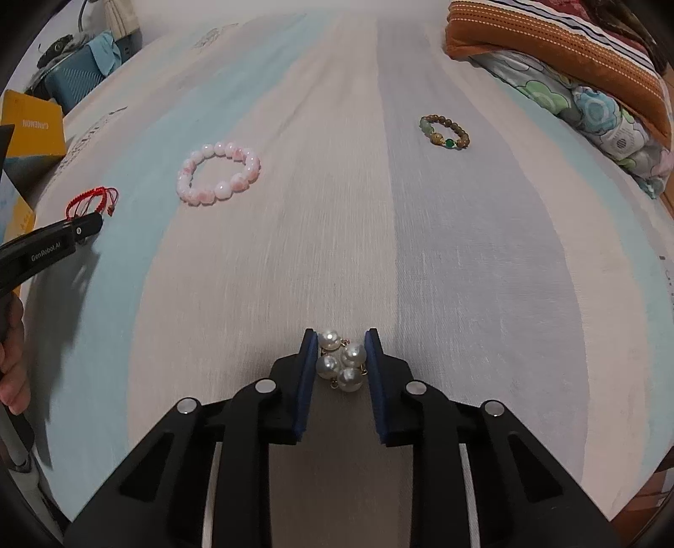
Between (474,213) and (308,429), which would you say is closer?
(308,429)

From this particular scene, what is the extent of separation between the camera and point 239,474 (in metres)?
0.040

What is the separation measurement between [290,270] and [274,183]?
0.070 metres

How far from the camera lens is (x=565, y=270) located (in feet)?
0.490

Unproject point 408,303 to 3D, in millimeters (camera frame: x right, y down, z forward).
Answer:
(34, 15, 131)

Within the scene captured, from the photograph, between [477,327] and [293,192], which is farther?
[293,192]

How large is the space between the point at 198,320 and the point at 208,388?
3.6cm

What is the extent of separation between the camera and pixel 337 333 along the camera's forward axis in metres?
0.121

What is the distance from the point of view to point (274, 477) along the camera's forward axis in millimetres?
88

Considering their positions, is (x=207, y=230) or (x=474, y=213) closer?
(x=207, y=230)

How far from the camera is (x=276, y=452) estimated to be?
9.4cm

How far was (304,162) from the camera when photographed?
177 millimetres

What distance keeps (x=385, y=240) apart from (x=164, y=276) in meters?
0.134

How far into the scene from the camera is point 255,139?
0.639ft

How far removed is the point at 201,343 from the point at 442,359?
0.400ft

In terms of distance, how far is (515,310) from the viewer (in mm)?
133

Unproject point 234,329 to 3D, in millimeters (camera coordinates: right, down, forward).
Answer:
(-54, 27, 118)

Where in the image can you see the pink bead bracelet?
[219,173]
